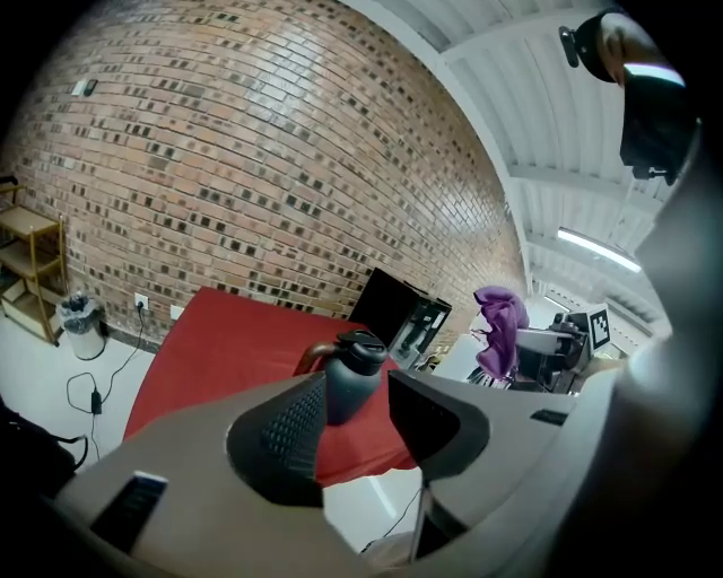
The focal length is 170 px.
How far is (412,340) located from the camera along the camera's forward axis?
91.4 cm

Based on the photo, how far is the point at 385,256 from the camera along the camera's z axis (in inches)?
44.14

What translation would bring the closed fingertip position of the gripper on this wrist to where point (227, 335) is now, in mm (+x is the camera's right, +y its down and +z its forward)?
(-372, 97, 295)

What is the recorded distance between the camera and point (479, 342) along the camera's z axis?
1.37 metres

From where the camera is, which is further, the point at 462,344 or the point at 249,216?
the point at 462,344

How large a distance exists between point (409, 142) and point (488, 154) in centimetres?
104.5

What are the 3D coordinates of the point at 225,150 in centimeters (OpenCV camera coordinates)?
(-57.3, -58.3, 51.7)

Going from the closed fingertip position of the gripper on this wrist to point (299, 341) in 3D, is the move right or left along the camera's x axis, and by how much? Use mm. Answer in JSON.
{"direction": "left", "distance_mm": 202}

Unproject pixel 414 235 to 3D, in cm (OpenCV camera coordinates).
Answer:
(41.1, -34.1, 115.0)

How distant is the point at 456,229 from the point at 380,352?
1.45m

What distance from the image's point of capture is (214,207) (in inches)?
23.61

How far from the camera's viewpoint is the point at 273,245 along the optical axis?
2.616 ft

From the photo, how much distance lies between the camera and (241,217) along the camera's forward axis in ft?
2.22

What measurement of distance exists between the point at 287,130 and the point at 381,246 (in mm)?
822

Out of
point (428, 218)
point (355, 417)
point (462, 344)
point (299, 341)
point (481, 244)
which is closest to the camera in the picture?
point (355, 417)

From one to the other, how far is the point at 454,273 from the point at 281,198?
1.64 meters

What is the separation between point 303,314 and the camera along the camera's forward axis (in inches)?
28.69

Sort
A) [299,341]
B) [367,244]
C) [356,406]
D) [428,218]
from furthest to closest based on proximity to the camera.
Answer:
[428,218] → [367,244] → [299,341] → [356,406]

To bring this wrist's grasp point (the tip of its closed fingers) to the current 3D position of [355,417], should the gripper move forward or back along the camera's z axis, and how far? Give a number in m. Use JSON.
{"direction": "forward", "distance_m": 0.259}

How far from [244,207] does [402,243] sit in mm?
961

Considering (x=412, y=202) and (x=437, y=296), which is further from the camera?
(x=437, y=296)

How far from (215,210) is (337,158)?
2.080ft

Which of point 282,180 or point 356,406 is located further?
point 282,180

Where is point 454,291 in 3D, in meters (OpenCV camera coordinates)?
(1.094, 0.096, 1.735)

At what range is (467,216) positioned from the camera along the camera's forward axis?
1.32 meters

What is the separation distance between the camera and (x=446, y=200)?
1.15 meters

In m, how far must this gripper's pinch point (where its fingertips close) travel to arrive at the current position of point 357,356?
0.20
